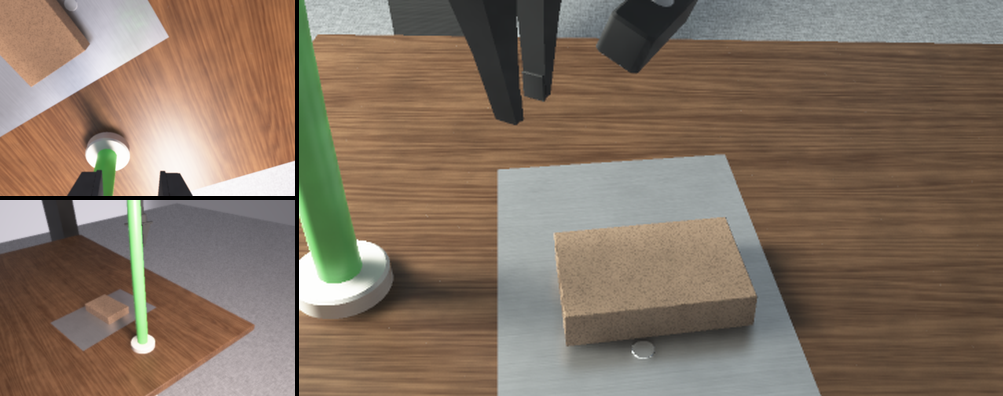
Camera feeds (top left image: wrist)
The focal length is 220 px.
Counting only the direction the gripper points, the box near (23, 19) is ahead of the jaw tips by 25.7 centimetres.
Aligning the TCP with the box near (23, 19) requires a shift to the left.
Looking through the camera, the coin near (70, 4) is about 33.6 centimetres away.
